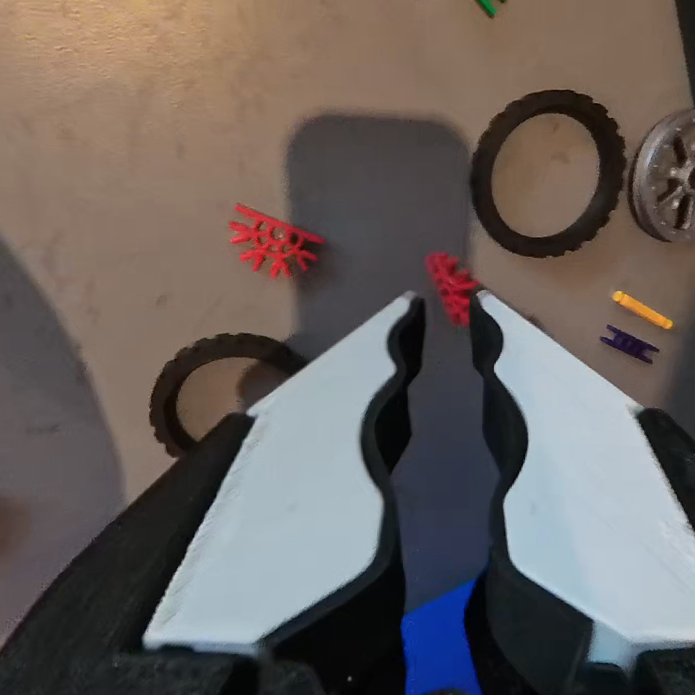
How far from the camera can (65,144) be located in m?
0.145

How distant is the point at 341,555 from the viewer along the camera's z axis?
0.238 feet

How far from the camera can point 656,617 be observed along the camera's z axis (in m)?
0.059

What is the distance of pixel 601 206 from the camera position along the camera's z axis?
0.522ft

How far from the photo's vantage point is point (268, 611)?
68 mm

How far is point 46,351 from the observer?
0.163m

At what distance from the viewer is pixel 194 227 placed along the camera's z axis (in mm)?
155

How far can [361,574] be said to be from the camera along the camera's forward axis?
69 mm
